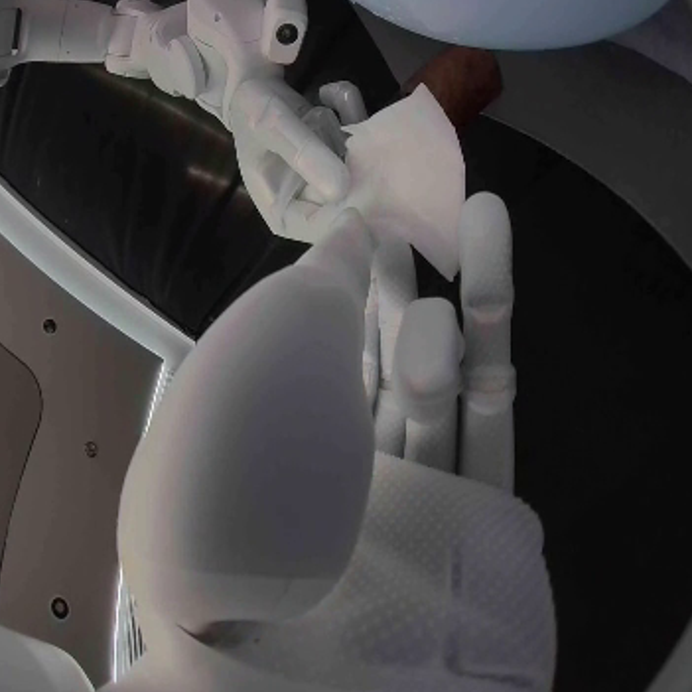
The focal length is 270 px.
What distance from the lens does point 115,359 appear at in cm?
106.8

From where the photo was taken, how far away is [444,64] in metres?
0.24

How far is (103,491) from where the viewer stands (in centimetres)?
81.3

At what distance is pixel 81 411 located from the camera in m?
0.85

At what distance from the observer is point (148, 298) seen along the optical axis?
1337 mm

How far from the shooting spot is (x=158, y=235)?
42.33 inches

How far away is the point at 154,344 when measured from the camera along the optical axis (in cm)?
128.6

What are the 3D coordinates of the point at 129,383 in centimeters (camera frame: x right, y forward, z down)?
(-111.6, 109.5, 18.2)

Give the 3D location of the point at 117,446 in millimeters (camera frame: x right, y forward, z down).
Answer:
(-1061, 940, 413)

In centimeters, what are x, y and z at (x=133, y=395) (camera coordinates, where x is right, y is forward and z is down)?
(-108.3, 109.1, 22.9)

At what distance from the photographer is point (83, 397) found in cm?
87.4

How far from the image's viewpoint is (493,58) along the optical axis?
22.5 centimetres
